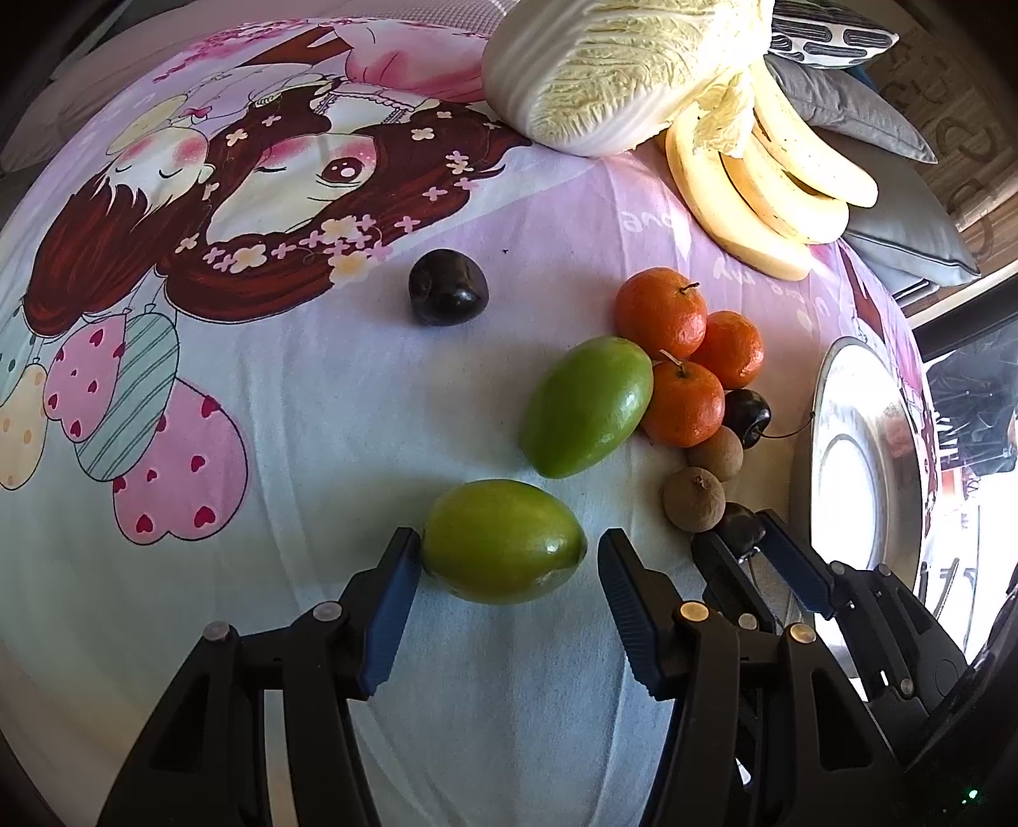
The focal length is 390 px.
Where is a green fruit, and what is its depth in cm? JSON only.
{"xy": [500, 541], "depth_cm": 10.0}
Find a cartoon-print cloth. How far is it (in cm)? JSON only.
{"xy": [228, 406], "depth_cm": 11.3}
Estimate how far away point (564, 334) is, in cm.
15.3
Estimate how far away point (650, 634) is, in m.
0.072
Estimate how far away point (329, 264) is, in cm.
13.4
